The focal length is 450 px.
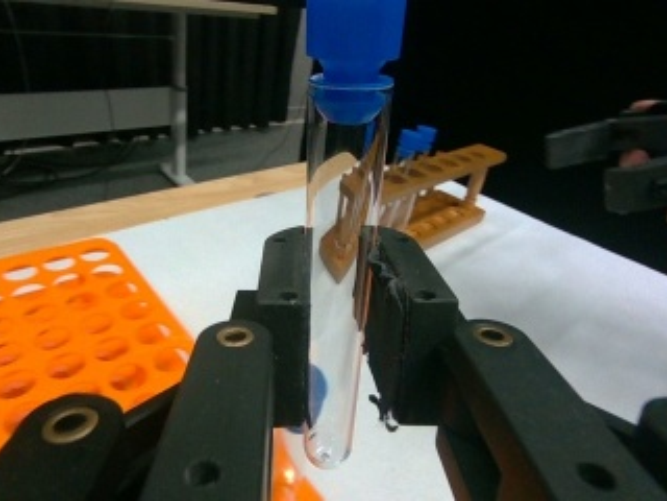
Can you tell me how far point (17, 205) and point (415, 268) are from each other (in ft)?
6.104

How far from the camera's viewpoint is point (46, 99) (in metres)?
1.451

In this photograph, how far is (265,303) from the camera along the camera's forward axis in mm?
76

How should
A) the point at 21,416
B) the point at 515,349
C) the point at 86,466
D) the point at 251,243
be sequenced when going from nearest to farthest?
the point at 86,466, the point at 515,349, the point at 21,416, the point at 251,243

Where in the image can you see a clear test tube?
[342,259]

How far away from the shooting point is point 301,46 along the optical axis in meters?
2.676

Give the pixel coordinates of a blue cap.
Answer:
[355, 40]

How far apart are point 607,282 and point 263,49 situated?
2.381m

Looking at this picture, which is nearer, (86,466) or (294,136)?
(86,466)

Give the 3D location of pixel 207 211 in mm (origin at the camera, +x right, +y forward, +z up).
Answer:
(-133, 465, 40)

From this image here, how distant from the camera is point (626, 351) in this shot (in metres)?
0.392

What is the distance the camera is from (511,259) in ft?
1.618

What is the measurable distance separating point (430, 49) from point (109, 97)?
113.7 cm

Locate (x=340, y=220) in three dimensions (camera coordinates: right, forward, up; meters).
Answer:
(0.001, 0.075, 0.005)

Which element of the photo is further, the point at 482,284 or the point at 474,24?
the point at 474,24

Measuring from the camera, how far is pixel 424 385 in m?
0.079

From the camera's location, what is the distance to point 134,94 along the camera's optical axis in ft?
5.423

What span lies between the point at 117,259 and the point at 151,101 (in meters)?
1.639

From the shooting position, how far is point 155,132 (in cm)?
223.1
